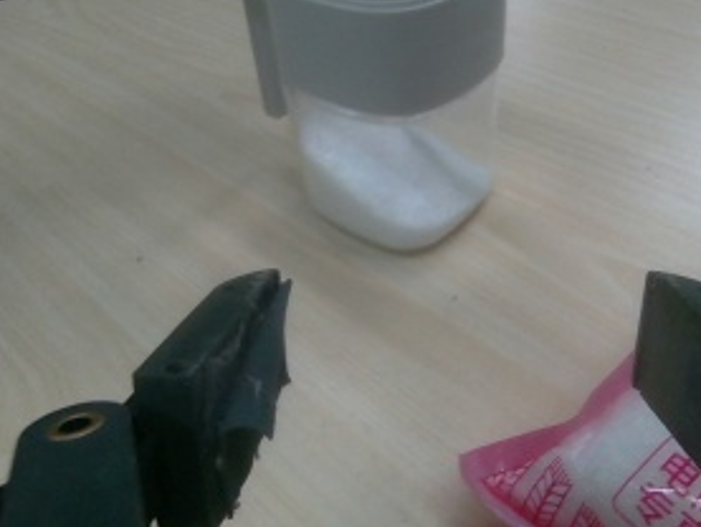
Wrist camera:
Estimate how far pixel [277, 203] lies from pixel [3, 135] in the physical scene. 18.4 centimeters
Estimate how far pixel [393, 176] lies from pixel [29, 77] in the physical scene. 30.2 centimeters
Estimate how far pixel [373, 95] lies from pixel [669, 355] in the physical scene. 12.3 centimeters
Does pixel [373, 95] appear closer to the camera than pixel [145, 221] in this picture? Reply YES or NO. YES
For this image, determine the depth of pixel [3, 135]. 33.8 centimeters
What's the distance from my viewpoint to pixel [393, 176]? 20.8 centimeters
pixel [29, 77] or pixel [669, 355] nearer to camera pixel [669, 355]
